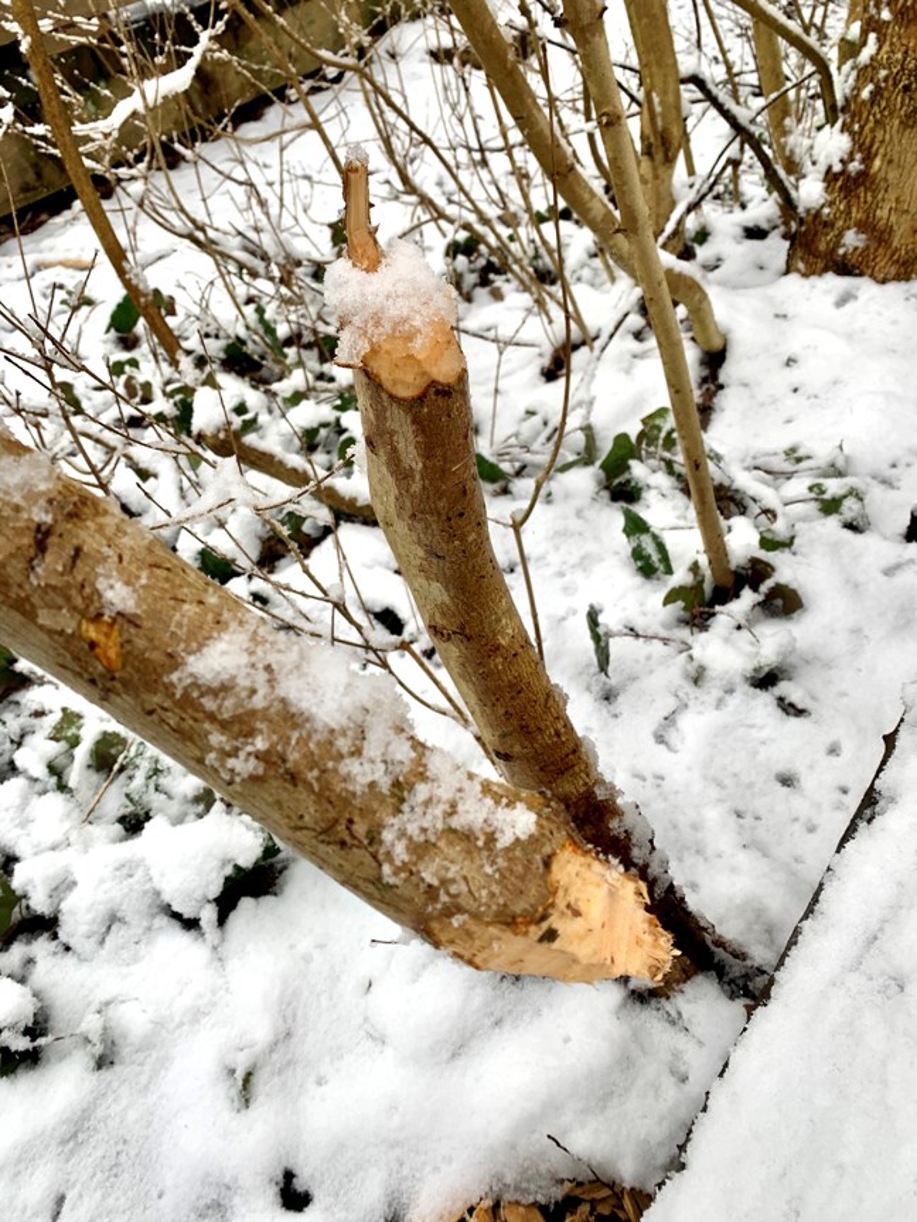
Query: From where the camera sits, does the cut end of log at (569, 929) lie nearer than the surface at (106, 608)?
Result: No
Query: which one closer to camera, the surface at (289, 813) or the surface at (705, 997)? Answer in a sentence.
Result: The nearer one is the surface at (289, 813).
Query: What depth would a depth sensor at the camera report for the surface at (193, 743) in mm? A rough figure will do. Answer in a sentence.
Result: It's roughly 394 mm from the lens.
